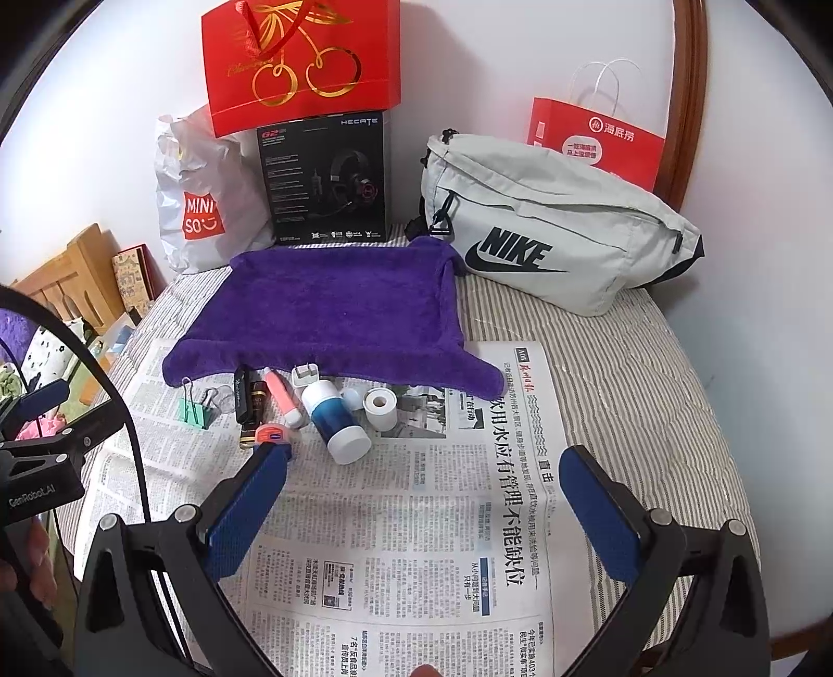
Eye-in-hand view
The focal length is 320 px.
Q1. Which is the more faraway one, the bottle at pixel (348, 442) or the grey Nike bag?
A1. grey Nike bag

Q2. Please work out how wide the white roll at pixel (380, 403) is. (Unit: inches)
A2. 1.1

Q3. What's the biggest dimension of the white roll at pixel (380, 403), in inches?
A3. 1.6

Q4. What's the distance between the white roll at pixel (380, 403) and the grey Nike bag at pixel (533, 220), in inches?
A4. 11.6

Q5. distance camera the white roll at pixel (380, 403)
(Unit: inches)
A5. 11.3

